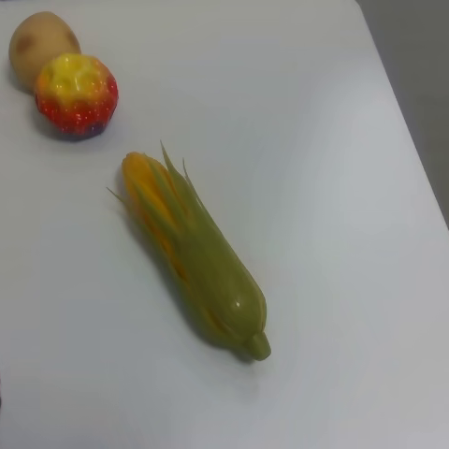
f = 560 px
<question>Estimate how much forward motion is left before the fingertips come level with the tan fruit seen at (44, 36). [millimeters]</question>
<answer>about 417 mm</answer>
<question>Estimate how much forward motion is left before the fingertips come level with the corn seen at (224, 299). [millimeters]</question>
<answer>about 218 mm</answer>
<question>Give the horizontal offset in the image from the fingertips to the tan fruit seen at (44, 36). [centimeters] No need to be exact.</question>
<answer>left 15 cm</answer>
